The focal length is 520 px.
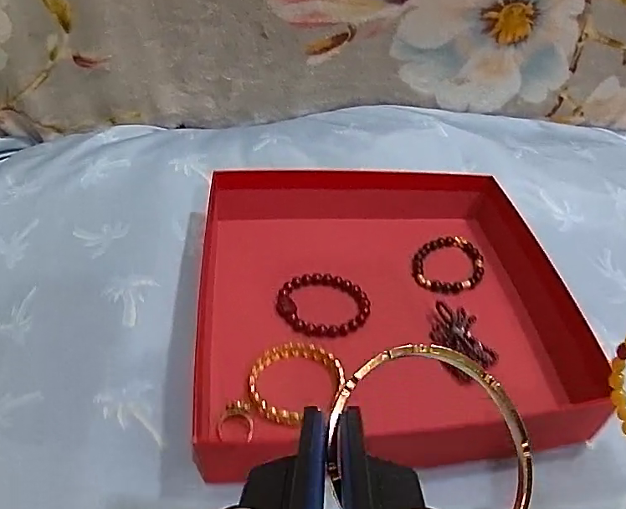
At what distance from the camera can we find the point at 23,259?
37.5 centimetres

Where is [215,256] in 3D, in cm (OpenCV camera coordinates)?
(-7.5, 0.1, 39.4)

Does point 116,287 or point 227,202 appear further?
point 227,202

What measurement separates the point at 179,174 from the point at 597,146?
47.2 cm

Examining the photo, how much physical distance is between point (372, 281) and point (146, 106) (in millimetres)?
339

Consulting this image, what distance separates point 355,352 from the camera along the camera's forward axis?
331 mm

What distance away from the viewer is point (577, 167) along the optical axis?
49.6 centimetres

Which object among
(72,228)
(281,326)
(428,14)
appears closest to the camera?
(281,326)

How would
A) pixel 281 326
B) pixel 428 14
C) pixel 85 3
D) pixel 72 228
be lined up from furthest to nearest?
pixel 428 14
pixel 85 3
pixel 72 228
pixel 281 326

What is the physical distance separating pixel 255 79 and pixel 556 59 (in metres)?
0.353

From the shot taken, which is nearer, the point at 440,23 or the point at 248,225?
the point at 248,225

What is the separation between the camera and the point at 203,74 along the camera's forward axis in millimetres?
527

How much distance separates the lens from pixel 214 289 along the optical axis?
1.204 ft

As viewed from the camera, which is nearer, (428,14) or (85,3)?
(85,3)

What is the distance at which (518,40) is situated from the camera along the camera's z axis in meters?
0.515

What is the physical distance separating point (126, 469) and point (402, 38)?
481 millimetres

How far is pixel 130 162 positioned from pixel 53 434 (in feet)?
0.920

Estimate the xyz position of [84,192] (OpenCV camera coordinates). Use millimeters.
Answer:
(-206, -58, 433)

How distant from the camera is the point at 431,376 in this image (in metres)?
0.320

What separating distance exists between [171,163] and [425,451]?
1.150 feet

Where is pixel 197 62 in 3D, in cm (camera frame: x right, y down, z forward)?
(-12.3, -20.5, 51.4)

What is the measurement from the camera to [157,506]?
0.238 m

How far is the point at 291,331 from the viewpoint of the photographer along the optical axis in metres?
0.343
